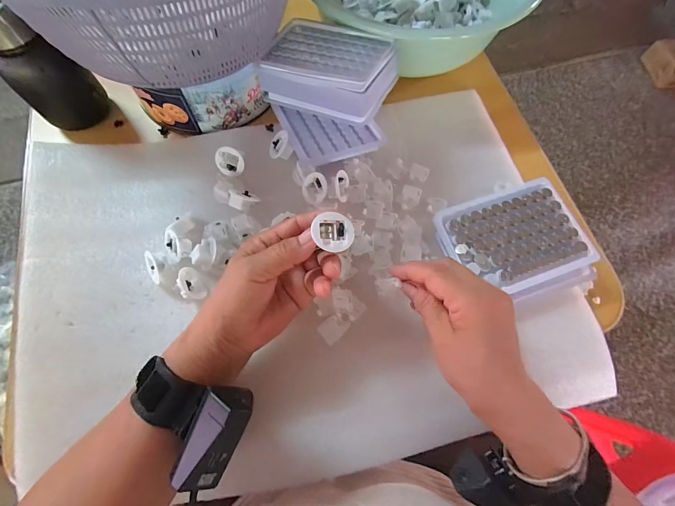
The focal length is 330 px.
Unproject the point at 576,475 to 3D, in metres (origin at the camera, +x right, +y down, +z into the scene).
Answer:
(0.159, 0.148, 0.220)

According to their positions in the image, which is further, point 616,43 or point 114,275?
point 616,43

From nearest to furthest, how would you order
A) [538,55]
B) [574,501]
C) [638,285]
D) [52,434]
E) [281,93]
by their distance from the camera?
[574,501]
[52,434]
[281,93]
[638,285]
[538,55]

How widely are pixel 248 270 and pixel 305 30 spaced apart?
30.2 cm

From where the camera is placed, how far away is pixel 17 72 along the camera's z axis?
33.2 centimetres

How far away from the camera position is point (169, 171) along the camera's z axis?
0.37 metres

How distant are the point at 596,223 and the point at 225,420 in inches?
55.53

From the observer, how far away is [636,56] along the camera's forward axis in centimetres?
152.3

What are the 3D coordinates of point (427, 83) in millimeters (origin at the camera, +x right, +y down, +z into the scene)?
(124, -235, 459)

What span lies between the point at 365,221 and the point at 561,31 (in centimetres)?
187.8

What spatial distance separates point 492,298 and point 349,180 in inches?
7.99

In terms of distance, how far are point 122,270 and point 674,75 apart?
2098 millimetres

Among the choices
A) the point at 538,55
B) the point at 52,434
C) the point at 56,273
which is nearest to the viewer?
the point at 52,434

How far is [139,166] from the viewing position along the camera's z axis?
37.1cm

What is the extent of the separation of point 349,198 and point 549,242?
20.1 centimetres

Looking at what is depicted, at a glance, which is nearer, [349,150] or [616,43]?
[349,150]

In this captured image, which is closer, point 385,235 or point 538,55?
point 385,235

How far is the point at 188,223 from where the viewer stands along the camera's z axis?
1.114 ft

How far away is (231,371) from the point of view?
10.27 inches

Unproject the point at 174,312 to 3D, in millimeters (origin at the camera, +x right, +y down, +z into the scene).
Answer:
(-158, 57, 321)

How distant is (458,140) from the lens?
0.40 m

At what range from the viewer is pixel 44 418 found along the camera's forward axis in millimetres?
271

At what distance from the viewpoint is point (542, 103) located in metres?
1.38
